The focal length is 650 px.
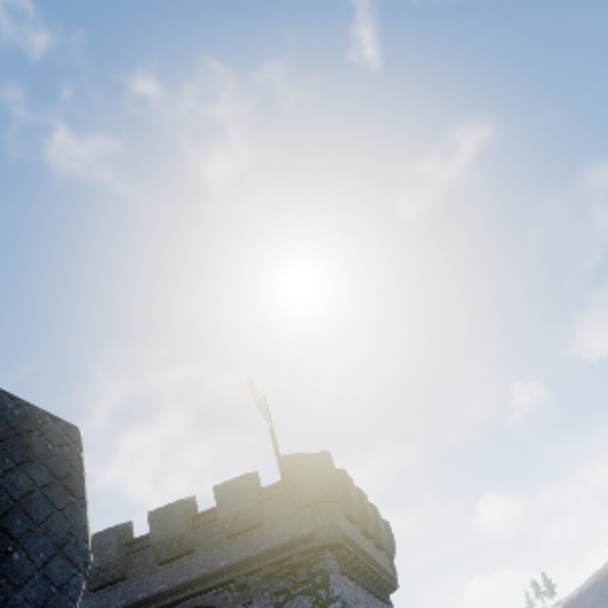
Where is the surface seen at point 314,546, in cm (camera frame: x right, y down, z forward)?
(42, 804, 2106)

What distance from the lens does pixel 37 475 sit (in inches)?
199

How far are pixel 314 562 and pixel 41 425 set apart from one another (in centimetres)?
1772

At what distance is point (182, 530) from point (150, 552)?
1601 mm

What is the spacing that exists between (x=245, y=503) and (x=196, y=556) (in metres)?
2.43

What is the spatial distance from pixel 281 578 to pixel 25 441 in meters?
18.0

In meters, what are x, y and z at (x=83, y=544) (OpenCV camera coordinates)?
(-1.63, 1.82, 4.95)

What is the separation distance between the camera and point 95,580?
22438mm

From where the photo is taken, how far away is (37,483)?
502 centimetres

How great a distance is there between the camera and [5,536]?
4634 millimetres

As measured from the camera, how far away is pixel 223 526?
21956 mm

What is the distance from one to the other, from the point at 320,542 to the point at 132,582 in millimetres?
6744

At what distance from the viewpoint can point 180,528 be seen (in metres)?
22.3

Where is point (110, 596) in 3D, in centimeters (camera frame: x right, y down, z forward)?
(-649, 1006, 2235)

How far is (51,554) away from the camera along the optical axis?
476cm

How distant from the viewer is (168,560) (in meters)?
22.1

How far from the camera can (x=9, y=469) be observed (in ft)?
16.3
